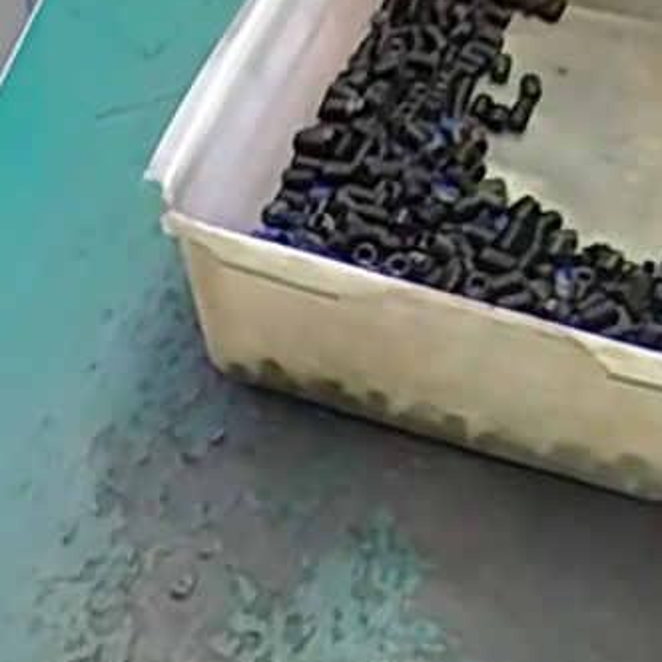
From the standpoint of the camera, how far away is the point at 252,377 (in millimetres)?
304

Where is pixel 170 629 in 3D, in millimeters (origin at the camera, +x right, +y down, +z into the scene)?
(-32, 59, 264)

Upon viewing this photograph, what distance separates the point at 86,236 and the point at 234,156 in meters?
0.055

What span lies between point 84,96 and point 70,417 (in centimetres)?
12.1

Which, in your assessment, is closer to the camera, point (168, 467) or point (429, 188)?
point (168, 467)

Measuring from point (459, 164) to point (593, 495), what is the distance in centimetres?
10.0

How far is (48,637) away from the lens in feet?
0.853

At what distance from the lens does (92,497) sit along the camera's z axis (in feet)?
0.937

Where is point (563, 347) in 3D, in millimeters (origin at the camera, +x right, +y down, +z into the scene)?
(44, 3, 258)

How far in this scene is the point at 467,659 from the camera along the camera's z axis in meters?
0.263

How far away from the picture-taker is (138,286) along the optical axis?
32.9cm

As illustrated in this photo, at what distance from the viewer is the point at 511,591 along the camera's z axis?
0.276 m

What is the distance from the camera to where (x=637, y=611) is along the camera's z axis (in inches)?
10.81

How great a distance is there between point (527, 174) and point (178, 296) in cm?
10.0

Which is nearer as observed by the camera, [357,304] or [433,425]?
[357,304]

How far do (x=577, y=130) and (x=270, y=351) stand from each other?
0.133 m

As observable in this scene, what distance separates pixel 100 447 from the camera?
0.295 meters

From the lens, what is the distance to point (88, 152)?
14.61 inches

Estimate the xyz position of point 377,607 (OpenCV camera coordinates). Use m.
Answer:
(0.010, 0.056, 0.270)

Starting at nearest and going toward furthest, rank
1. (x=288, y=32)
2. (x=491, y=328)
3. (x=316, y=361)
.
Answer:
(x=491, y=328) < (x=316, y=361) < (x=288, y=32)

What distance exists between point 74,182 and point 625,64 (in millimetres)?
160

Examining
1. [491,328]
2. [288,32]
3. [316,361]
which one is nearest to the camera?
[491,328]
